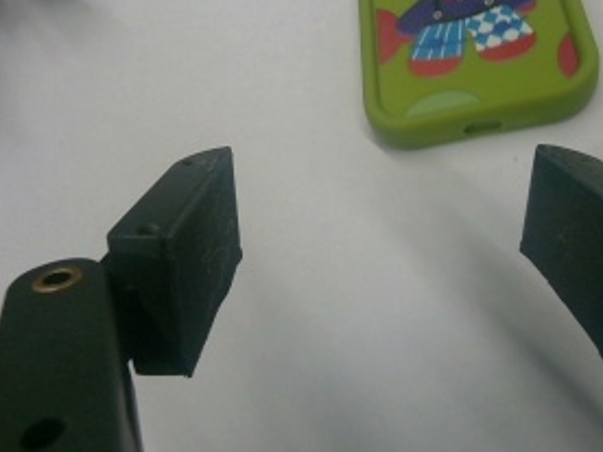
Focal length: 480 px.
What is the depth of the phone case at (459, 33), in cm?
16.3
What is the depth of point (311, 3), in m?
0.21
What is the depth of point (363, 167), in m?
0.17
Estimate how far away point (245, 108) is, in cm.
19.8
